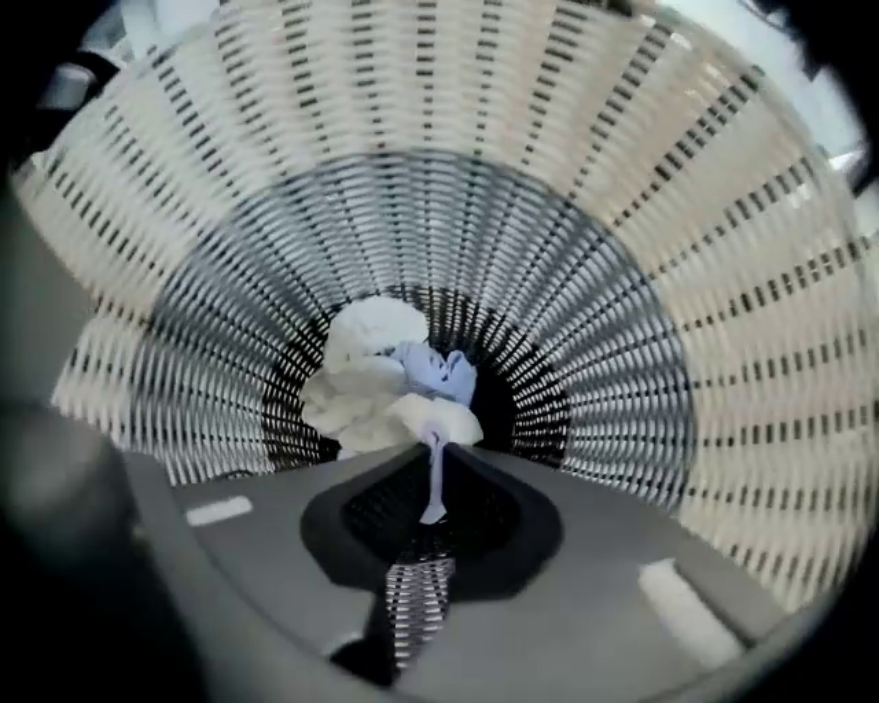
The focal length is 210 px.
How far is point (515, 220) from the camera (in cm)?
14.9
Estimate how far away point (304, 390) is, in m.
0.247
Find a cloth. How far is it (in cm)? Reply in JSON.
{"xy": [434, 376], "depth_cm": 23.8}
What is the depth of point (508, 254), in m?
0.175
